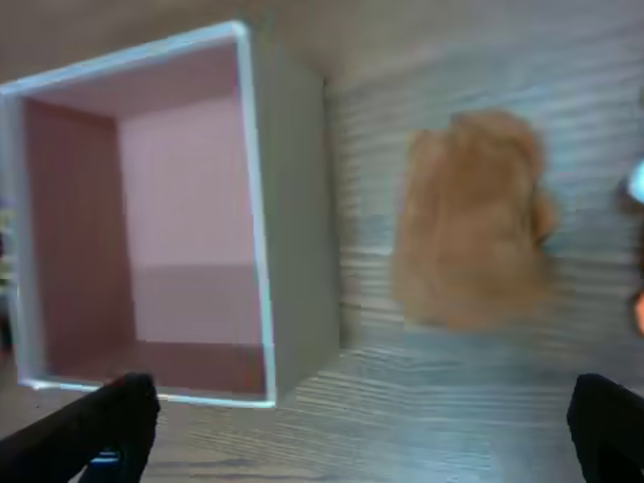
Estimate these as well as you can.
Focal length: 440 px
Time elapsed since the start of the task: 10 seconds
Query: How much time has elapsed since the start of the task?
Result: According to the information provided, 10 seconds have elapsed since the start of the task.
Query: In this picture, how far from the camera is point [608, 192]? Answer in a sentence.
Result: The camera is 0.234 m from point [608, 192].
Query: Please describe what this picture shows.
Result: The picture shows a pale box with a pinkish interior beside a soft-looking brown object on a wood-grain surface, with dark gripper fingers visible at the lower corners.
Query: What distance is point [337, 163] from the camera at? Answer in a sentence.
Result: I'd say 0.306 m.
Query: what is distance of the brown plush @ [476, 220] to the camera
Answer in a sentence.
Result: I'd say 0.254 m.
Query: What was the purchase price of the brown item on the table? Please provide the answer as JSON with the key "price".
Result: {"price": "cannot be determined from the photo"}
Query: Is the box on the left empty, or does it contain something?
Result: The box appears to be empty.
